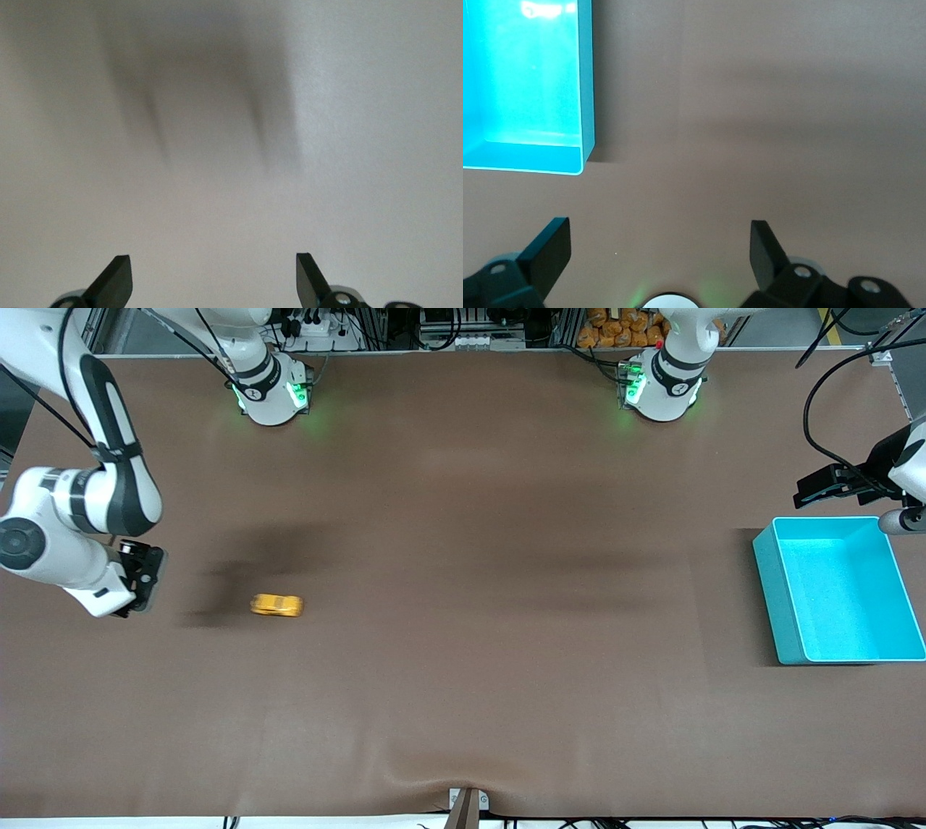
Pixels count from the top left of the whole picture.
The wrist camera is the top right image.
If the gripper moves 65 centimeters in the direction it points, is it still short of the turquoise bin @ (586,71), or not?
nope

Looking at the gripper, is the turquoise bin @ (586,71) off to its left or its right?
left

